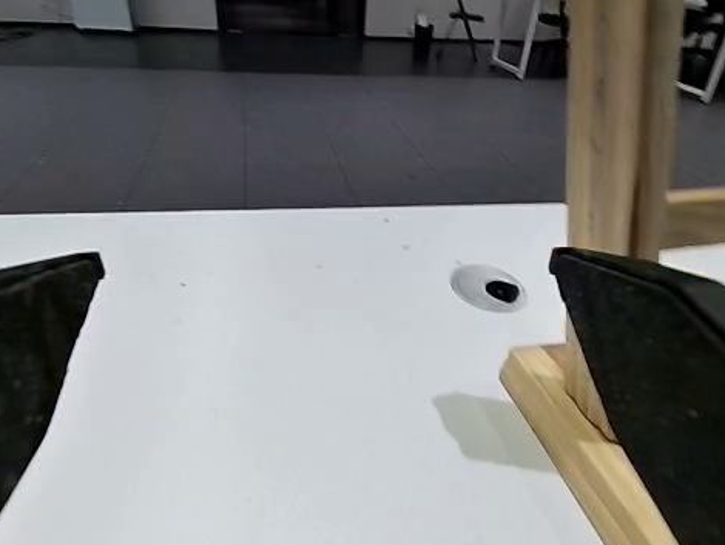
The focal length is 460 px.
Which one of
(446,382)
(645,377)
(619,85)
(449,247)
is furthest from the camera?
(449,247)

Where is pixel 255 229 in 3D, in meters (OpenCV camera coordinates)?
(-0.109, -0.044, 0.469)

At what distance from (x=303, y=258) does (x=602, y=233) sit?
276 millimetres

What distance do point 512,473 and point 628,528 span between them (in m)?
0.06

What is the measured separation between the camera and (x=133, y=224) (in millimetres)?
461

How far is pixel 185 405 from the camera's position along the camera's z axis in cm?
28.0

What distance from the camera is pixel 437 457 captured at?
26.4cm

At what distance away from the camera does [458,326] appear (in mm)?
365

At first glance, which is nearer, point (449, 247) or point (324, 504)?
point (324, 504)

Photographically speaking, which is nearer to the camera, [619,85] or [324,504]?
[619,85]

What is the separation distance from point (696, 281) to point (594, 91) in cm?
14.7

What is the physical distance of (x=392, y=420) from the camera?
284mm

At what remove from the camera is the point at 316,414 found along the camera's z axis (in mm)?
283

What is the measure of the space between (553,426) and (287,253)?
0.27m

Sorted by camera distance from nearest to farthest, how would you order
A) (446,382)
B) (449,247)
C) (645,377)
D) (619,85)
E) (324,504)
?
1. (645,377)
2. (619,85)
3. (324,504)
4. (446,382)
5. (449,247)

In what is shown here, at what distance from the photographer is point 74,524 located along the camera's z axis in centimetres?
21.9

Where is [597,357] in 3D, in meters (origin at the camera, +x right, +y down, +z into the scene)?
(0.042, 0.015, 0.085)

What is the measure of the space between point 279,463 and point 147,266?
0.23m

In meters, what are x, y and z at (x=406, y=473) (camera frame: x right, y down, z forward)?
(0.023, 0.107, 0.255)

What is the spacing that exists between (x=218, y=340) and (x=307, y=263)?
0.12 m

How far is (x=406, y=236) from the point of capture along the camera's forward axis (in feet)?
1.57

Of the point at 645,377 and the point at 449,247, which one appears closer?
the point at 645,377

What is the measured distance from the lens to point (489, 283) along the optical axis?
1.380 ft
